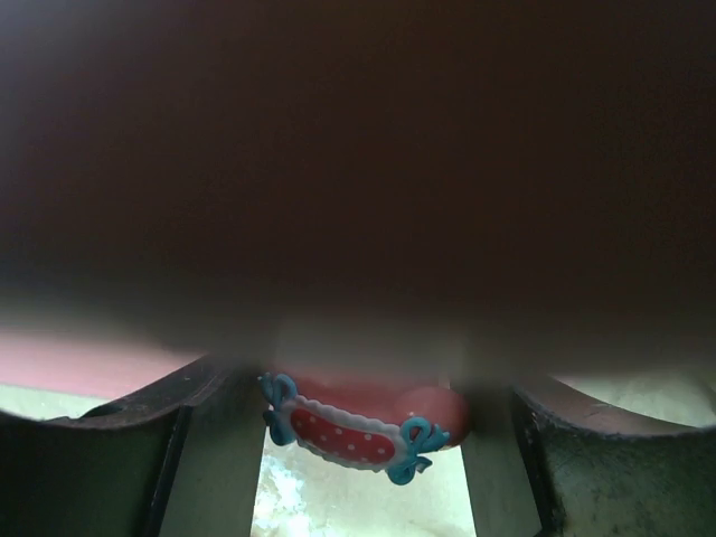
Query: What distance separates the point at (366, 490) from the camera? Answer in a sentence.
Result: The point at (366, 490) lies at roughly 32.2 centimeters from the camera.
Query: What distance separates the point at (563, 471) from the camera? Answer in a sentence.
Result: The point at (563, 471) lies at roughly 5.0 centimeters from the camera.
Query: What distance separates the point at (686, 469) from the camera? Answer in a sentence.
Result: The point at (686, 469) lies at roughly 3.2 centimeters from the camera.
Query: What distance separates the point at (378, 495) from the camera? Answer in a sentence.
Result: The point at (378, 495) lies at roughly 32.0 centimeters from the camera.
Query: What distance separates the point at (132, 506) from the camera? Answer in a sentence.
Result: The point at (132, 506) lies at roughly 4.6 centimeters from the camera.
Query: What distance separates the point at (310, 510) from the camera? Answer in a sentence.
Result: The point at (310, 510) lies at roughly 32.0 centimeters from the camera.
